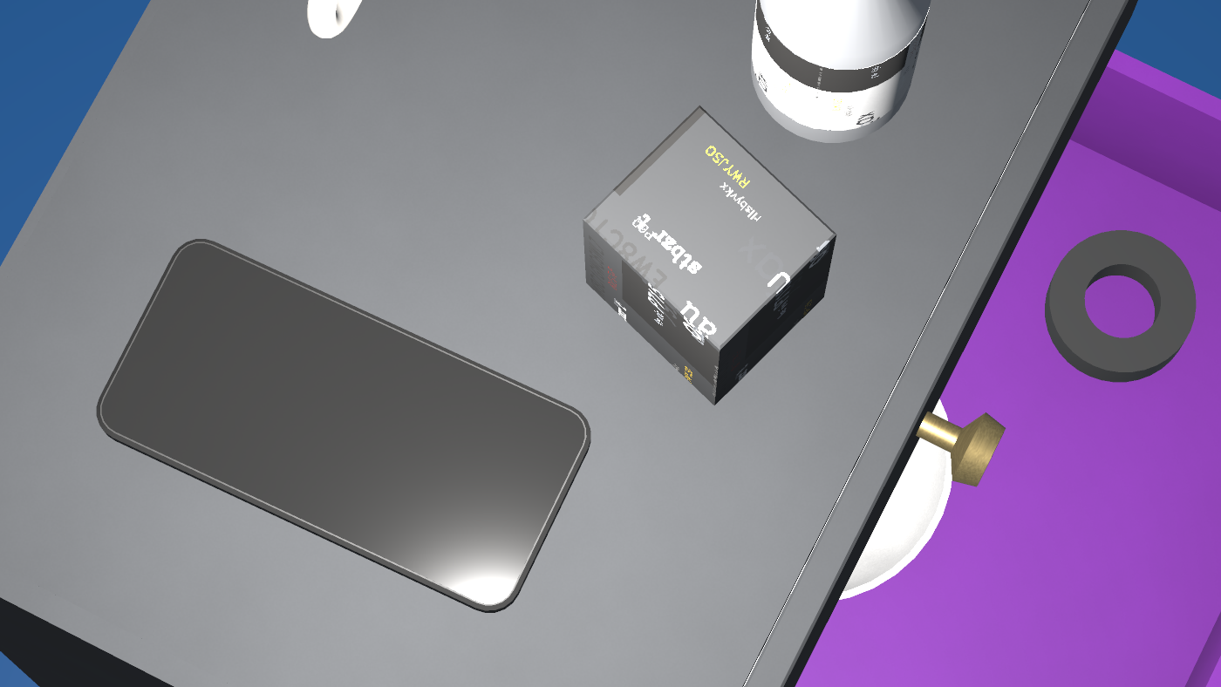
**Question:** Can you tell how far the phone located at (344,425) is from the camera?
**Answer:** 1.27 meters.

**Question:** The spot at (941,159) is how far from the camera?
**Answer:** 1.30 meters.

**Question:** Camera-wise, the spot at (1218,70) or the box located at (707,255), which is closer?
**Answer:** The box located at (707,255).

**Question:** Need the farther of the spot at (1169,281) and the spot at (18,683) from the camera.
**Answer:** The spot at (18,683).

